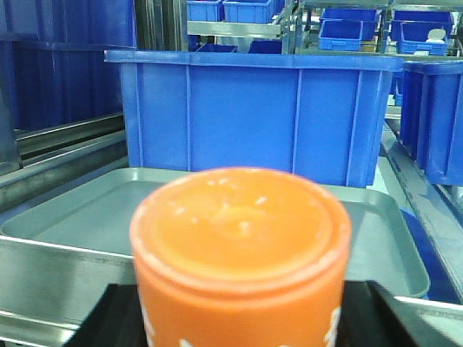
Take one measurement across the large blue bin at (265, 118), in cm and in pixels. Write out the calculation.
Actual span ≈ 32.5 cm
Endpoints: (125, 115), (382, 121)
Apparent span = √((382 - 125)² + (121 - 115)²) = 257 px
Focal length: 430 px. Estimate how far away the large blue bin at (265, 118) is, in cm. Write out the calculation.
Distance from the camera = focal length · actual span / apparent span = 430 · 32.5 / 257 = 54.4 cm
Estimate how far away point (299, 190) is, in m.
0.102
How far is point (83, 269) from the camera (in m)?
0.328
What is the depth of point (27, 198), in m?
0.519
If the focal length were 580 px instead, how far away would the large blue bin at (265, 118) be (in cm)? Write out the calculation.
Distance from the camera = focal length · actual span / apparent span = 580 · 32.5 / 257 = 73.3 cm
